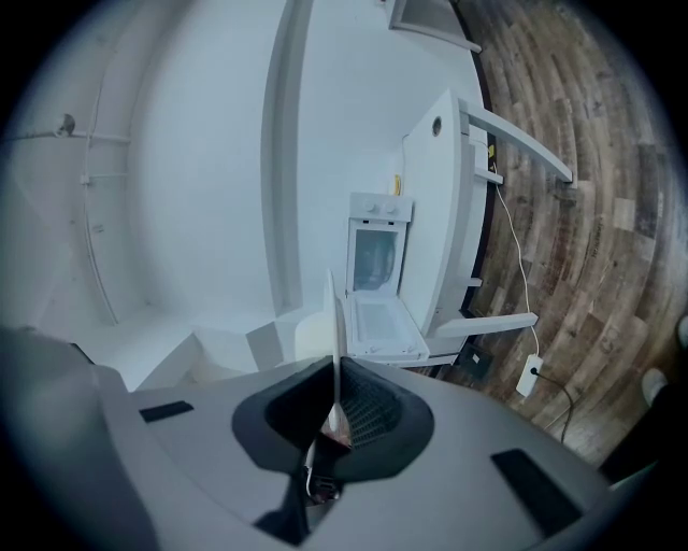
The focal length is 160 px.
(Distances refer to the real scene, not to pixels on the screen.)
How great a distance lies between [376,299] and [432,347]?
0.83 meters

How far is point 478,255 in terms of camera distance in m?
1.09

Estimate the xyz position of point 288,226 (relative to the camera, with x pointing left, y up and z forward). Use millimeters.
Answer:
(354, 307, 974)

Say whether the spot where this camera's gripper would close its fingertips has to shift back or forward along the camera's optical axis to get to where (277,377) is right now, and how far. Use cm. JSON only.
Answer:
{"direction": "back", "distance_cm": 3.5}

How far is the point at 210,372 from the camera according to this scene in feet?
3.49

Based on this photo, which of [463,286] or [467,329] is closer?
[467,329]

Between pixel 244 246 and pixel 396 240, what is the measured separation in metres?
0.83

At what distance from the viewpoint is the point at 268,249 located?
0.90 m

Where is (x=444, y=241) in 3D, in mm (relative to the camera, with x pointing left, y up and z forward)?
(-270, 91, 395)

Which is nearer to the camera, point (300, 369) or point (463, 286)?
point (300, 369)

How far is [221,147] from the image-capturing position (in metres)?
0.66

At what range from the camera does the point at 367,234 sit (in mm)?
817

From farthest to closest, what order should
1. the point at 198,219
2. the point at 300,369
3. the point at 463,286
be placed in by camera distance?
the point at 463,286, the point at 198,219, the point at 300,369

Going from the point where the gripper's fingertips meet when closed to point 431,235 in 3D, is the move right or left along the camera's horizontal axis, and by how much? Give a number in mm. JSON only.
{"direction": "right", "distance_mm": 278}

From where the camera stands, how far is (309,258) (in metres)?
1.05

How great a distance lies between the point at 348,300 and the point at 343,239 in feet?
1.49

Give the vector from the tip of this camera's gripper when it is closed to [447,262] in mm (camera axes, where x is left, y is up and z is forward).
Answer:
(-298, 90, 306)

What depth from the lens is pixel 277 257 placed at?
3.410ft

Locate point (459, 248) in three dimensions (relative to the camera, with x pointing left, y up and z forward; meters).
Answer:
(-0.341, 0.080, 0.421)

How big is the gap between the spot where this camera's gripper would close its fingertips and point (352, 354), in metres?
0.35

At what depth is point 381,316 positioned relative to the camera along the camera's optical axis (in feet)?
1.98

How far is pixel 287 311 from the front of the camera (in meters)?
1.10

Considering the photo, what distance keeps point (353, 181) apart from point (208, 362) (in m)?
1.74

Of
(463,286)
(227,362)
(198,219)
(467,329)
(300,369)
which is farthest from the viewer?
(463,286)

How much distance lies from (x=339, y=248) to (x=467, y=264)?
99.3cm

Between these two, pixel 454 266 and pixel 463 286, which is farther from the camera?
pixel 463 286

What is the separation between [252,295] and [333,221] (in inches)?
27.89
